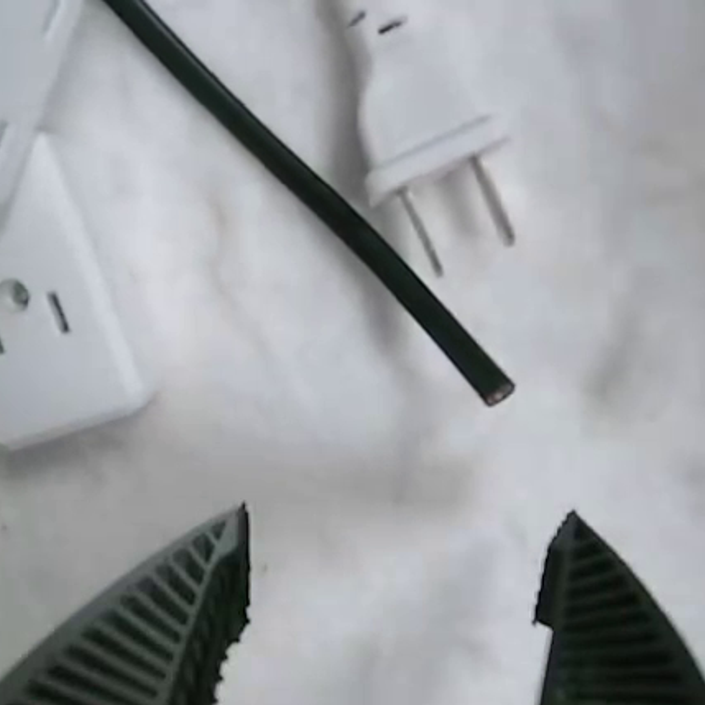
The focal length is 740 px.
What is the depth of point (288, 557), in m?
0.15
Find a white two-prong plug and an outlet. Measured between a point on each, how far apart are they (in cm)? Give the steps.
White two-prong plug: at (424, 130), depth ≈ 12.0 cm
Outlet: at (22, 303), depth ≈ 12.3 cm
Gap in the image plane ≈ 7.1 cm
Depth gap = 12.3 - 12.0 = 0.3 cm
Straight-line distance = √(gap in the image plane² + depth gap²) = √(7.1² + 0.3²) = 7.1 cm
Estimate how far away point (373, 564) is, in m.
0.14
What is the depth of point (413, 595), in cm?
14.5
